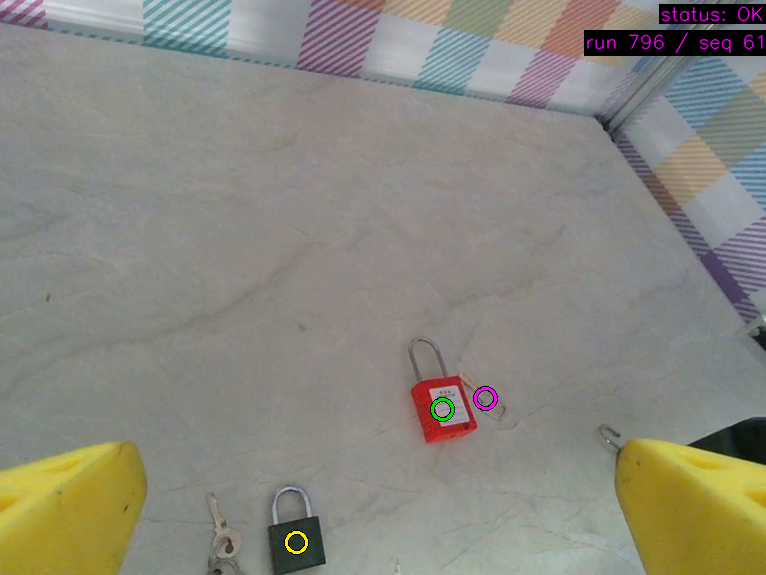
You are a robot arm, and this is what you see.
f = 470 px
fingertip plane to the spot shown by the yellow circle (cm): 12.2
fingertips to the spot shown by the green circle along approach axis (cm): 21.9
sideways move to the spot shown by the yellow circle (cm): left: 5.0
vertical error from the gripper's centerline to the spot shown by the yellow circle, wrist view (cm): down: 19.3
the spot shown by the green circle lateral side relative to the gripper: right
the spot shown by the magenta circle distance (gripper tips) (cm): 33.7
